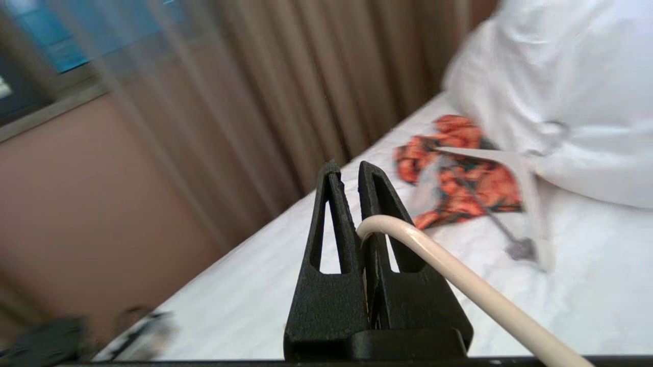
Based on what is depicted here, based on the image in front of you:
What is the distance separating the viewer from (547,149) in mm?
676

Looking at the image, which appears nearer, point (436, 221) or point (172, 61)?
point (436, 221)

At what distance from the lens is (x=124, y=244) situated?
1.390 meters

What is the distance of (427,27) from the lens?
1.803 meters

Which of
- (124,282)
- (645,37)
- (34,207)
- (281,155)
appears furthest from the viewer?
(281,155)

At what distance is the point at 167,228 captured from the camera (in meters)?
1.483

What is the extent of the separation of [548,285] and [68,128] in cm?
152.7

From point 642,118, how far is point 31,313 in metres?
1.855

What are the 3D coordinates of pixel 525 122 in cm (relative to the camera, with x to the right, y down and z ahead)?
(44.5, -14.1, 72.0)

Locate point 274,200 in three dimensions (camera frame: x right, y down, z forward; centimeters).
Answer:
(-28.3, 8.0, 175.7)

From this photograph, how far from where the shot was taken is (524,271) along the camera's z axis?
0.597 meters

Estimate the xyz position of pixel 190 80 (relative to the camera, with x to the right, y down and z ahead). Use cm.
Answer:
(-57.1, -43.9, 135.4)

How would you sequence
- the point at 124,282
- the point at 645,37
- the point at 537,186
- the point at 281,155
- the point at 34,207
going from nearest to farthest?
1. the point at 645,37
2. the point at 537,186
3. the point at 34,207
4. the point at 124,282
5. the point at 281,155

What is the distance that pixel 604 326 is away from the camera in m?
0.481

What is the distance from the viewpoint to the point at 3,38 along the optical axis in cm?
108.9

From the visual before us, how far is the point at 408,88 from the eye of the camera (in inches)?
71.74

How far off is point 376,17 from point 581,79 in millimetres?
1275

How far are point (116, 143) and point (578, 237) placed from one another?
4.927 ft

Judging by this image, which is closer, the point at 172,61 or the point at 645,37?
the point at 645,37

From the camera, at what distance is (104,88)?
1.216m

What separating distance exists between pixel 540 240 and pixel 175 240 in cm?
144.9

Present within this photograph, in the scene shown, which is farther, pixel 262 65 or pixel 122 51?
pixel 262 65

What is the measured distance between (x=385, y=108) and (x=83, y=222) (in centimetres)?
150.8
